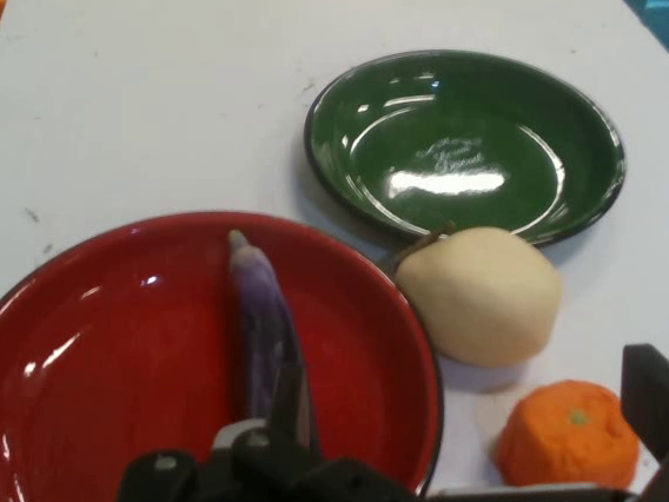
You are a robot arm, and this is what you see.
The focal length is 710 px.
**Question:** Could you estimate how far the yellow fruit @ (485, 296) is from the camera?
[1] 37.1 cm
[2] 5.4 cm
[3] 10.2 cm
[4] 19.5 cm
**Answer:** 1

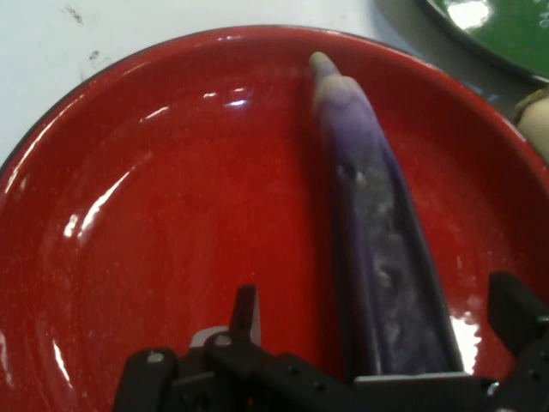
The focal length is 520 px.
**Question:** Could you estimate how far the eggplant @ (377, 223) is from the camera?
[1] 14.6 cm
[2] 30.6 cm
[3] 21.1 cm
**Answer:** 3

